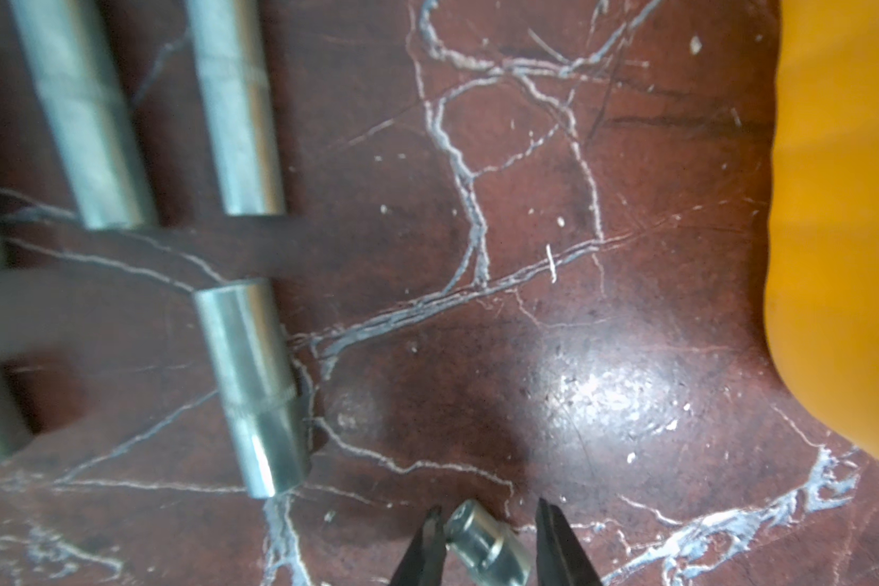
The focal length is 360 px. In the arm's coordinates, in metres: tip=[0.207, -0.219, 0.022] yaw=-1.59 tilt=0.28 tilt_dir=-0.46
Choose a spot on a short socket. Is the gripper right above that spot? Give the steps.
Short socket: pixel (495, 557)
Going straight down, the gripper lands at: (487, 491)
Gap right in the image ≈ 0.001 m
Gap up in the image ≈ -0.012 m
Image right, in the arm's axes = (cos(yaw), sin(yaw)) = (cos(-1.59), sin(-1.59)) = (-0.019, -1.000)
Image up, in the arm's axes = (-sin(yaw), cos(yaw)) = (1.000, -0.019)
Move = gap right · image right + gap up · image up = 0.001 · (-0.019, -1.000) + (-0.012) · (1.000, -0.019) = (-0.012, -0.001) m
Goal = tip + move = (0.207, -0.219) + (-0.012, -0.001) = (0.195, -0.220) m
Length of the move = √((-0.012)² + (-0.001)²) = 0.012 m
Lined up (within 0.02 m)? 0.012 < 0.02, so yes
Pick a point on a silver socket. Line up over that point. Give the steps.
Silver socket: pixel (235, 307)
Going straight down, the gripper lands at: (487, 491)
Gap right in the image ≈ -0.056 m
Gap up in the image ≈ 0.055 m
Image right, in the arm's axes = (cos(yaw), sin(yaw)) = (cos(-1.59), sin(-1.59)) = (-0.019, -1.000)
Image up, in the arm's axes = (-sin(yaw), cos(yaw)) = (1.000, -0.019)
Move = gap right · image right + gap up · image up = -0.056 · (-0.019, -1.000) + 0.055 · (1.000, -0.019) = (0.056, 0.055) m
Goal = tip + move = (0.207, -0.219) + (0.056, 0.055) = (0.263, -0.164) m
Length of the move = √(0.056² + 0.055²) = 0.078 m
Lined up already (within 0.02 m)? 0.078 ≥ 0.02, so no
